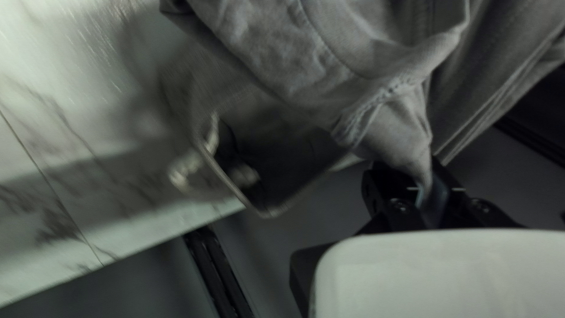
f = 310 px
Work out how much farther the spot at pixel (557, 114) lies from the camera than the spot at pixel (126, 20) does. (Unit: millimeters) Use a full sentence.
The additional distance from the camera to the spot at pixel (557, 114), beyond the spot at pixel (126, 20), is 474 millimeters.
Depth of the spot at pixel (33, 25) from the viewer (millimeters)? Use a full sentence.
In this image, the depth of the spot at pixel (33, 25) is roughly 251 millimeters.
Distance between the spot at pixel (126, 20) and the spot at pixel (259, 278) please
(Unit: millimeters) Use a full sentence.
The distance separating the spot at pixel (126, 20) and the spot at pixel (259, 278) is roughly 405 millimeters.
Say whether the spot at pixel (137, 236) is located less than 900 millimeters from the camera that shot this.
Yes.
